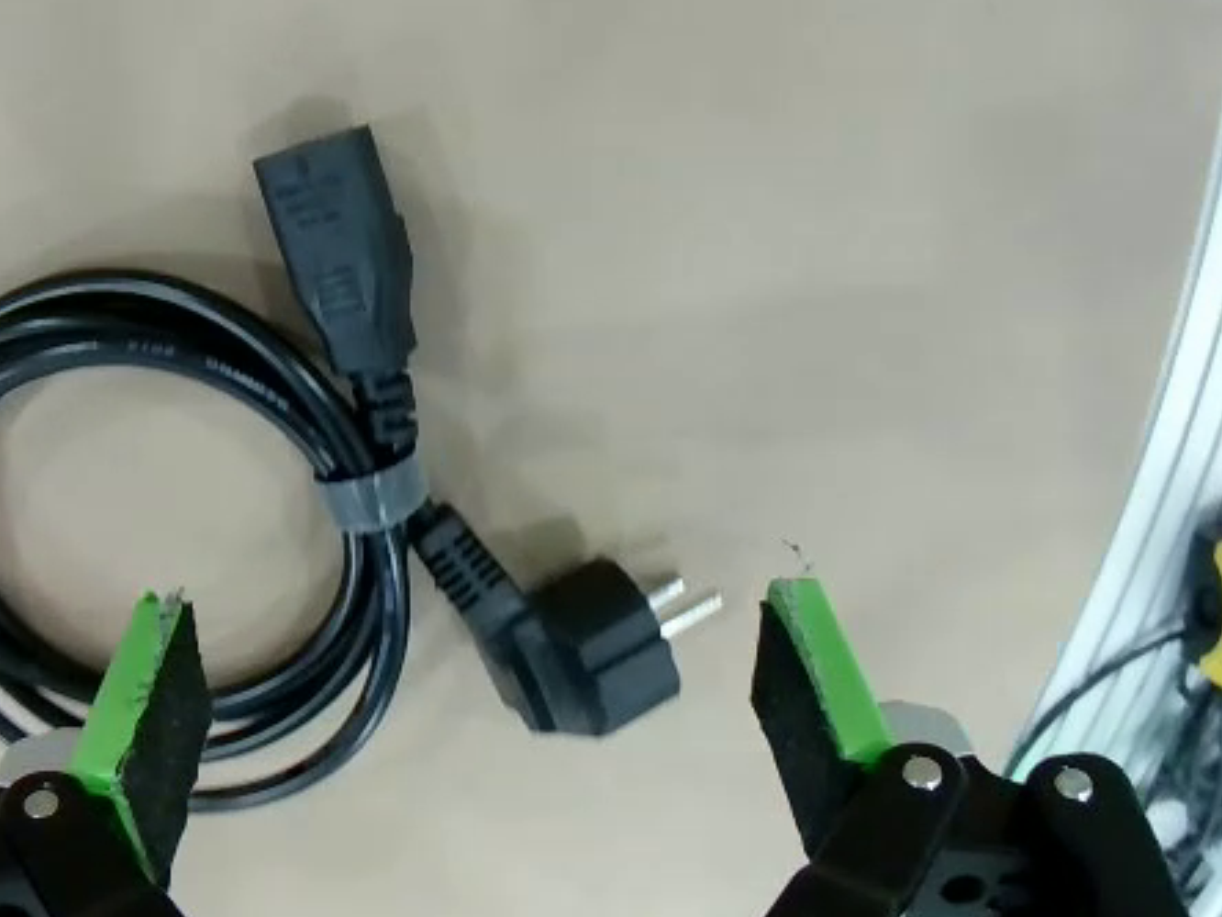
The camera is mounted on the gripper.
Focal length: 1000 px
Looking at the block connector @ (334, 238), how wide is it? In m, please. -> I'd put it at 0.021 metres.
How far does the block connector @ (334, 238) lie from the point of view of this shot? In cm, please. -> It's roughly 18.0 centimetres from the lens.
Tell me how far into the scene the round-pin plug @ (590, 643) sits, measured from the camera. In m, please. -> About 0.201 metres.
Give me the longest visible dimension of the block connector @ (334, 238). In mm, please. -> Probably 60 millimetres.
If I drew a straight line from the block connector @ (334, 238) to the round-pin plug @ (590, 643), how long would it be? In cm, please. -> 9.8 centimetres
